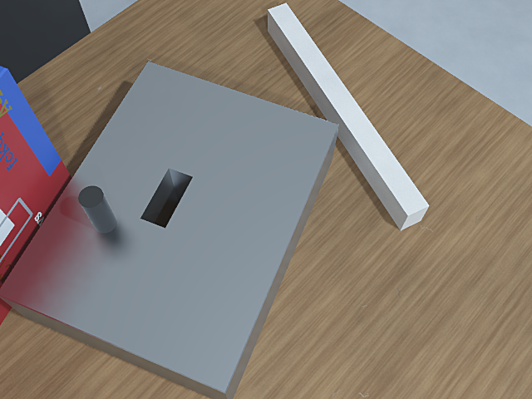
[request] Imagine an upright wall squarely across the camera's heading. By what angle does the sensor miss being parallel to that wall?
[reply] 62 deg
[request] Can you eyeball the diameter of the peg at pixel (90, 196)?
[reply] 0.5 inches
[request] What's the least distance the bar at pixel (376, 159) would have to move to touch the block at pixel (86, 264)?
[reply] 0.5 inches
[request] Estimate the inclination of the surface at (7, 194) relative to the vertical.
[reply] 0 deg
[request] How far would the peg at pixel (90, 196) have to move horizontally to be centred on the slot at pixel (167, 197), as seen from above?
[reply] 1.3 inches
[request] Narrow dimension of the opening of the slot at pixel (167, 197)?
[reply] 0.6 inches
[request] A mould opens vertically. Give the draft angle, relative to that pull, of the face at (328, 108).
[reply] 1 deg
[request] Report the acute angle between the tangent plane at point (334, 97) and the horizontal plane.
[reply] 1 deg
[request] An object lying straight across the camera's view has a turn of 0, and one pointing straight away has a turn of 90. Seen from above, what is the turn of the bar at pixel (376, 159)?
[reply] 63 deg
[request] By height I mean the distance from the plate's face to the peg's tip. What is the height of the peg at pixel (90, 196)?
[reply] 1.1 inches
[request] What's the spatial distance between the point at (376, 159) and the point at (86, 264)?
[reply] 6.7 inches
